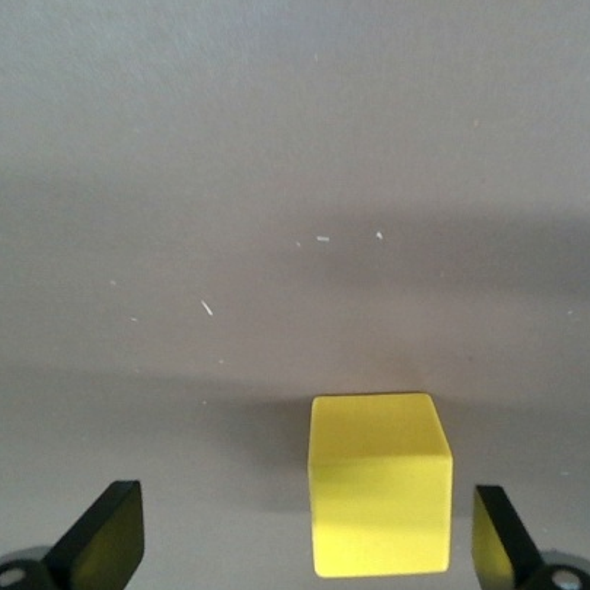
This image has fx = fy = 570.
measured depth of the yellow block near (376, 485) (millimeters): 192
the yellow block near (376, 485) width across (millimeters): 49
